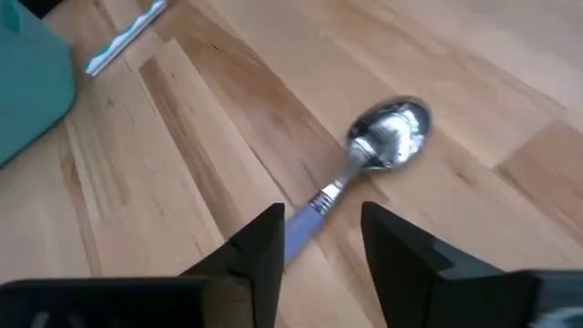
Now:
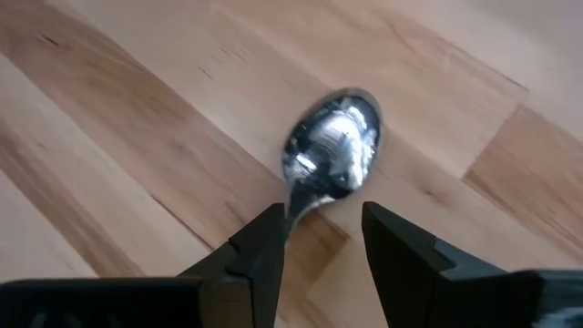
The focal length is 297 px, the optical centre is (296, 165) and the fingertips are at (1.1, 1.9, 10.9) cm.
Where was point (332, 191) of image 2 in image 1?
[380, 165]
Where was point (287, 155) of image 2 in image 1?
[348, 137]
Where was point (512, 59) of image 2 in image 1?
[555, 85]
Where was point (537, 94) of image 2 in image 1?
[574, 113]
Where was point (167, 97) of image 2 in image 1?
[276, 86]
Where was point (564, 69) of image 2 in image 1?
out of view
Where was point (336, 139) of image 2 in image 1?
[389, 132]
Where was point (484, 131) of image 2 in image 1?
[520, 136]
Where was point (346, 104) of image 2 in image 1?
[404, 108]
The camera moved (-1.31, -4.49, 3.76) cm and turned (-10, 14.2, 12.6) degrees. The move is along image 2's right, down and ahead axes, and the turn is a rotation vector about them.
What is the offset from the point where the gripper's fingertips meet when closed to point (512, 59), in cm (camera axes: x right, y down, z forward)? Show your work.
Same point in image 1: (555, 85)
Lens distortion: small
Without the rotation = (555, 85) rotated by (10, -14.2, -12.6) degrees = (435, 0)
Parallax in x = 435 - 512 = -77 px
Pixels from centre = 435 - 296 = 139 px
Depth = (focal length * move right - pixels from centre * move ahead) / parallax = (297 * (-1.31) - 139 * 3.76) / (-77) = (-389.07 - 522.64) / (-77) = -911.71 / (-77) = 11.8 cm
Right of the camera = (x - centre x) * depth / focal length = (512 - 296) * 11.8 / 297 = 8.6 cm
Down from the camera = (y - centre y) * depth / focal length = (59 - 165) * 11.8 / 297 = -4.2 cm
From the fingertips = (right, down, depth) - fingertips = (8.6, -4.2, 11.8) - (1.1, 1.9, 10.9) = (7.5, -6.1, 0.9) cm
Would the fingertips close on that exact spot? no
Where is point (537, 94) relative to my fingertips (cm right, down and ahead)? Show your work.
Same point in image 1: (574, 113)
Lens distortion: small
Without the rotation = (574, 113) rotated by (10, -14.2, -12.6) degrees = (451, 25)
Parallax in x = 451 - 537 = -86 px
Pixels from centre = 451 - 296 = 155 px
Depth = (focal length * move right - pixels from centre * move ahead) / parallax = (297 * (-1.31) - 155 * 3.76) / (-86) = (-389.07 - 582.8) / (-86) = -971.87 / (-86) = 11.3 cm
Right of the camera = (x - centre x) * depth / focal length = (537 - 296) * 11.3 / 297 = 9.2 cm
Down from the camera = (y - centre y) * depth / focal length = (94 - 165) * 11.3 / 297 = -2.7 cm
From the fingertips = (right, down, depth) - fingertips = (9.2, -2.7, 11.3) - (1.1, 1.9, 10.9) = (8.1, -4.6, 0.4) cm
Would the fingertips close on that exact spot? no
